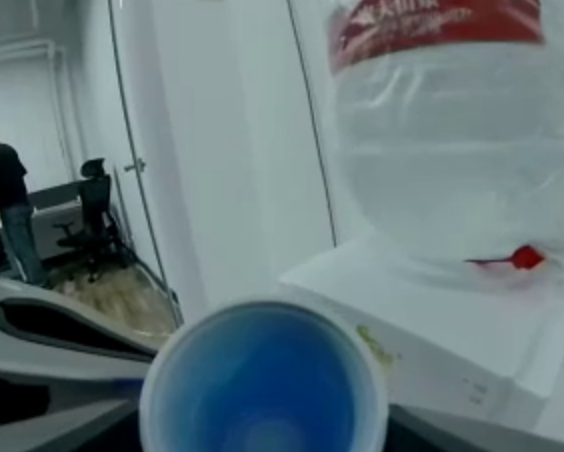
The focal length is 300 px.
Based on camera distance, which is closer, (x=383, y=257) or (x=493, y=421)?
(x=493, y=421)

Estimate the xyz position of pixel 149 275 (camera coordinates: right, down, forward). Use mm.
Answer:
(-1230, 440, 2604)

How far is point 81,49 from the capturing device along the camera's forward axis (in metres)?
2.799

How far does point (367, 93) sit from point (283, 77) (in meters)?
0.446

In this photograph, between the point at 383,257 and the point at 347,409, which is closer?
the point at 347,409

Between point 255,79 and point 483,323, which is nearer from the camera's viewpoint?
point 483,323

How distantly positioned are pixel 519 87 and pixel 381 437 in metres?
0.228

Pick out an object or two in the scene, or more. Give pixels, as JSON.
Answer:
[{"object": "clear bottle", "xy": [447, 37]}]

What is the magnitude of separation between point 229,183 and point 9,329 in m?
0.700

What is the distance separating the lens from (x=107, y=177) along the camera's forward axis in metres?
2.630

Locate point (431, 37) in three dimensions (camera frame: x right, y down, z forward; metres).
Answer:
(0.102, -0.131, 0.184)

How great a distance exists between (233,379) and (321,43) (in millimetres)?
590

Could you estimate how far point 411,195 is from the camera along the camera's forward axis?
24.9 centimetres

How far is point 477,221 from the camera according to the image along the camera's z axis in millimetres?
227

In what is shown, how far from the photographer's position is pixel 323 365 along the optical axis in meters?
0.089

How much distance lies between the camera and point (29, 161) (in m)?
2.872

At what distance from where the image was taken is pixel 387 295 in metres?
0.268

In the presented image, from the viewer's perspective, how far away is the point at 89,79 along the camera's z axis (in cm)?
261.5
